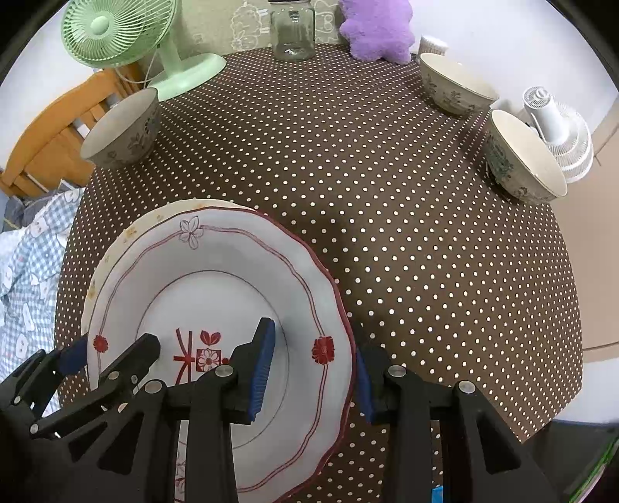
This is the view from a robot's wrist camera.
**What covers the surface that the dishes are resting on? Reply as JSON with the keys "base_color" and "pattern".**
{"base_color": "brown", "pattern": "white polka dots"}

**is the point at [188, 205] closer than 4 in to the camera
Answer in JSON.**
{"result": false}

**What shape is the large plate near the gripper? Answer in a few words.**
Round, with a gently scalloped rim

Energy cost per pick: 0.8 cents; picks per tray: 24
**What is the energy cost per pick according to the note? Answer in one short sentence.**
The energy cost per pick is 0.8 cents.

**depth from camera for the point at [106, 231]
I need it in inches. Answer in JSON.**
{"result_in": 7.6}

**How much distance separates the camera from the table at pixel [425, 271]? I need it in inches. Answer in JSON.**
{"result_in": 7.0}

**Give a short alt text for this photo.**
Robot gripper over plates, with bowls nearby

